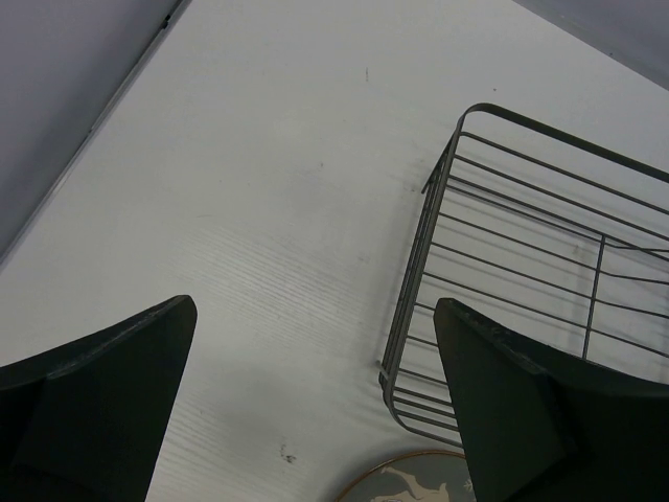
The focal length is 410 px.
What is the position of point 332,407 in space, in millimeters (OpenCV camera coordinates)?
(2, 131, 357)

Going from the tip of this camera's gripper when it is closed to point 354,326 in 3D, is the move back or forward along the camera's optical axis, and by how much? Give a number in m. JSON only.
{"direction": "forward", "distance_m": 0.225}

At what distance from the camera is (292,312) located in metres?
0.368

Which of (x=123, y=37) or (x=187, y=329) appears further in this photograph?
(x=123, y=37)

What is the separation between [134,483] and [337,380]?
0.882 feet

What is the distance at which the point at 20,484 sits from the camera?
7.0cm

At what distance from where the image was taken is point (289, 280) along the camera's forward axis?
373mm

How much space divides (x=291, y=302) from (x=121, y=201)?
177 millimetres

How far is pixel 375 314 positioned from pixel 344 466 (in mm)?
134

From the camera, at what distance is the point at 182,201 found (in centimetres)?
37.3

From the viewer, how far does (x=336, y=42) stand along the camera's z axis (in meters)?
0.432

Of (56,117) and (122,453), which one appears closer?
(122,453)

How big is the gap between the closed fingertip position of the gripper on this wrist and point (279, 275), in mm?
227

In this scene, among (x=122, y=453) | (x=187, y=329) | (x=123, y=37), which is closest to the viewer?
(x=122, y=453)

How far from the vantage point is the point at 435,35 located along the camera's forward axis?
1.491 feet

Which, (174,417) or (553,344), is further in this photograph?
(553,344)

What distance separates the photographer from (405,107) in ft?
1.408

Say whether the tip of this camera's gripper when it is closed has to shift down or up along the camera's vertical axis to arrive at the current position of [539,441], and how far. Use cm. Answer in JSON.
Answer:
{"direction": "down", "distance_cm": 1.8}

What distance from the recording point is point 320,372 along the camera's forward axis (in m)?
0.361

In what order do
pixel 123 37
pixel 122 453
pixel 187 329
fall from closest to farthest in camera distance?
pixel 122 453 → pixel 187 329 → pixel 123 37

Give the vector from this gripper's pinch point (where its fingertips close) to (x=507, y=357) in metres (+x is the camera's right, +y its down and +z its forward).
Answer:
(0.045, 0.005, -0.060)

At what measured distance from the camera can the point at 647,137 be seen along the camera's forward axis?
0.475 m

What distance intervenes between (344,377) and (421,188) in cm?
19.9

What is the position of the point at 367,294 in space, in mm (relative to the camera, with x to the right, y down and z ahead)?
(34, 34, 382)

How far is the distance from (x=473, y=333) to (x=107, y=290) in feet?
1.083

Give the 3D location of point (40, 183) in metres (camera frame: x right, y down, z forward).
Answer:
(-0.263, -0.067, 0.365)

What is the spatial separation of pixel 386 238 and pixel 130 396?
0.317m
